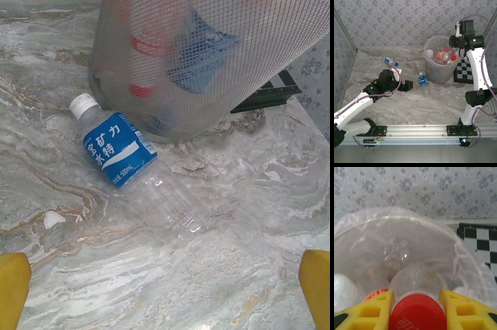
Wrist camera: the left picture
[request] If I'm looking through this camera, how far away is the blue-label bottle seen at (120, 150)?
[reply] Approx. 289 mm
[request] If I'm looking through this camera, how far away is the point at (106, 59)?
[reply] Approx. 316 mm
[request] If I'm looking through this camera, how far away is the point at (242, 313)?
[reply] Approx. 336 mm
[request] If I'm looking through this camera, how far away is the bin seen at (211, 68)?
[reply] Approx. 259 mm
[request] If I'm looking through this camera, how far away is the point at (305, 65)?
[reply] Approx. 665 mm
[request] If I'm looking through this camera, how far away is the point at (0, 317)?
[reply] Approx. 77 mm
